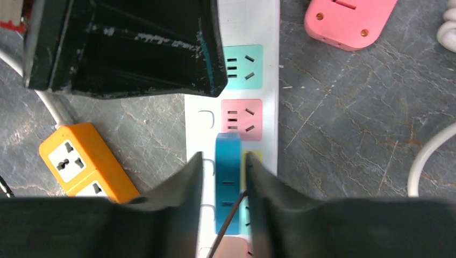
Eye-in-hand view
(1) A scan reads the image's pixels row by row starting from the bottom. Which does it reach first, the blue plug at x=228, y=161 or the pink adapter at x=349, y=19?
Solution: the blue plug
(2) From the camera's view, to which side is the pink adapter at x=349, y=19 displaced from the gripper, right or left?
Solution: right
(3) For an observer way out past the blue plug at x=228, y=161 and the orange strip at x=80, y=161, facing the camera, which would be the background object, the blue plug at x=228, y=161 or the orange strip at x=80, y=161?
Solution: the blue plug
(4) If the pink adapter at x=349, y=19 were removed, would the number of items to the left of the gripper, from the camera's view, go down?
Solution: no
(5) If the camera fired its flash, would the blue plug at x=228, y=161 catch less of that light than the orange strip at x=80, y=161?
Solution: no
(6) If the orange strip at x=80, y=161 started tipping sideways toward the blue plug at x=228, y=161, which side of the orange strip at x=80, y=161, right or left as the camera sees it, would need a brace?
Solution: right
